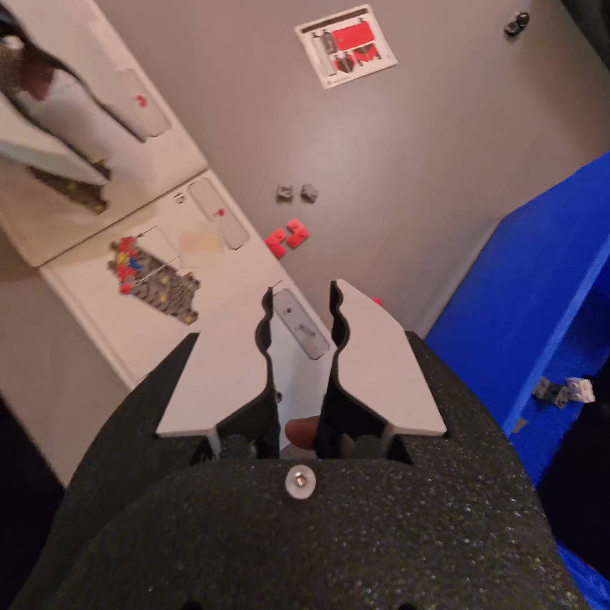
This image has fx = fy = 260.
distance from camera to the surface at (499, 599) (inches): 1.5
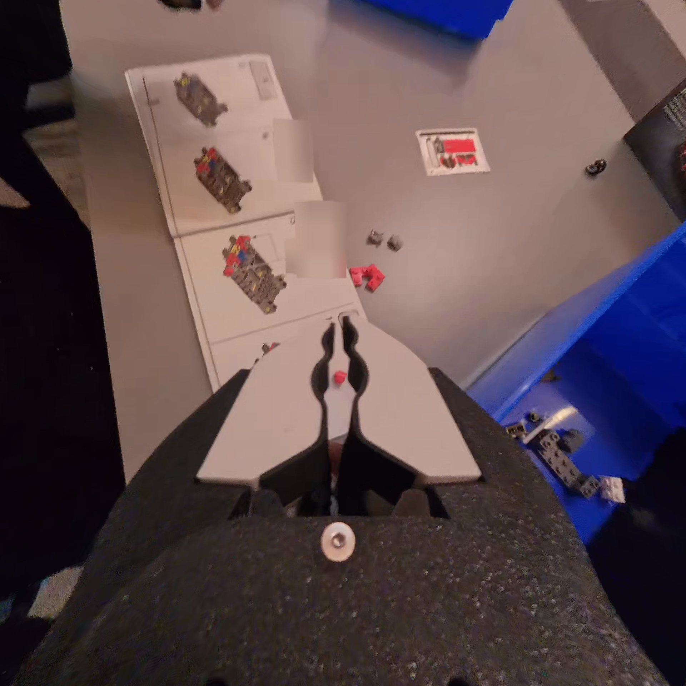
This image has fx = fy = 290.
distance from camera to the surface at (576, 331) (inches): 5.4
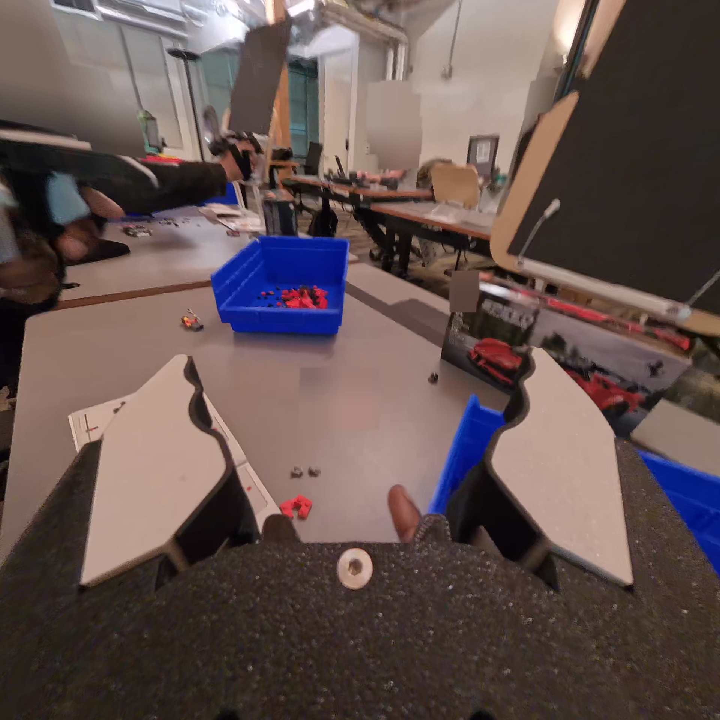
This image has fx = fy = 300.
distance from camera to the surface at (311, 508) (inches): 11.2
